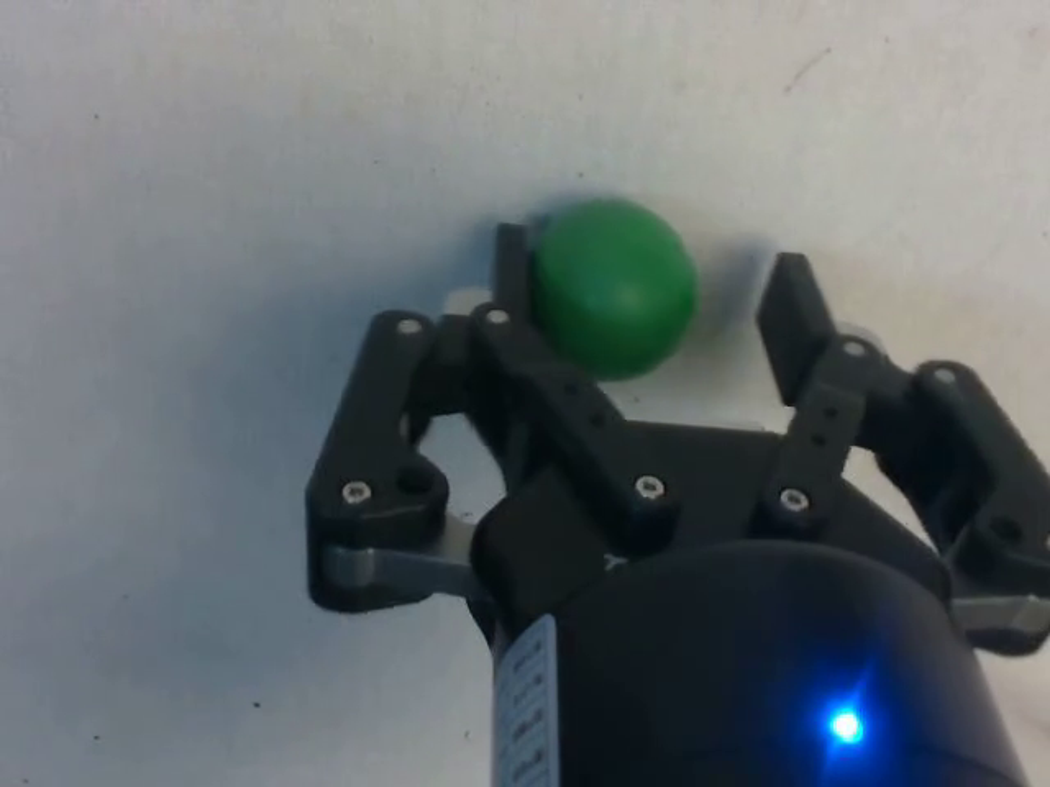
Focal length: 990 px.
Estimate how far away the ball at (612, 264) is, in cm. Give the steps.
Physical span ≈ 4.2 cm
Endpoints: (608, 196), (620, 379)
Span in the image = √((620 − 608)² + (379 − 196)²) = 183 px
Depth = focal length × physical span / span in the image = 990 × 4.2 / 183 = 22.7 cm
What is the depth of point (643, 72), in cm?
22.9
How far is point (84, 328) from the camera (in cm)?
27.3
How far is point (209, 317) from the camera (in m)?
0.270
